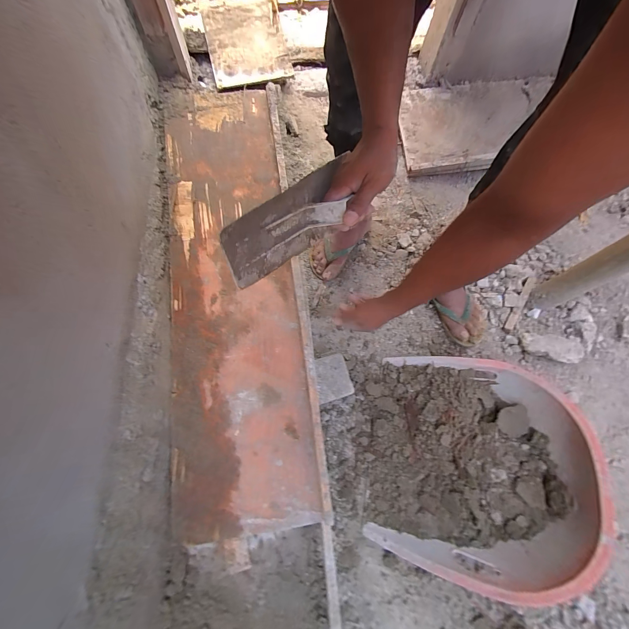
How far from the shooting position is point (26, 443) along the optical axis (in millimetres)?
354

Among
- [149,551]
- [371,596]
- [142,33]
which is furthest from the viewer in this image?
[142,33]

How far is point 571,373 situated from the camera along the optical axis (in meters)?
0.739

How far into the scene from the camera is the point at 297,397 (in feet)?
1.932

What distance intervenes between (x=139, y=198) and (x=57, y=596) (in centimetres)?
69.0

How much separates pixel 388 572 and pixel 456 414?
0.352 m

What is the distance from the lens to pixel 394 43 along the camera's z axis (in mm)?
331

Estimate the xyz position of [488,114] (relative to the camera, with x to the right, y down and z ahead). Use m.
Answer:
(0.571, -0.657, 0.901)

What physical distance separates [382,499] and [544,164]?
645mm

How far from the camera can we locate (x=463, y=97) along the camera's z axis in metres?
0.920

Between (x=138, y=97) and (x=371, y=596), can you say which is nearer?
(x=371, y=596)

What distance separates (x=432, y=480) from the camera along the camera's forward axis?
0.603m

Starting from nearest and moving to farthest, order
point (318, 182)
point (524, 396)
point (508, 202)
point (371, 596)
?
point (508, 202)
point (318, 182)
point (371, 596)
point (524, 396)

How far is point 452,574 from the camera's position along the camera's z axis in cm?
52.2

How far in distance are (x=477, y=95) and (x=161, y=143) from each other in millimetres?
1025

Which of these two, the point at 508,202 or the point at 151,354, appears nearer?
the point at 508,202

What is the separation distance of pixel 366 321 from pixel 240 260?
1.023ft

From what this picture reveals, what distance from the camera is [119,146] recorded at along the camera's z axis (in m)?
0.570

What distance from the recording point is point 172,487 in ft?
1.797

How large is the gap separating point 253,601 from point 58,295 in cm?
62.7

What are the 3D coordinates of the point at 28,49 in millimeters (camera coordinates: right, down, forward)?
(-394, -365, 377)

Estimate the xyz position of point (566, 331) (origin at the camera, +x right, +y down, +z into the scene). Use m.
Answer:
(0.705, 0.048, 0.769)

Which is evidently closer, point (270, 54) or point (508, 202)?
point (508, 202)
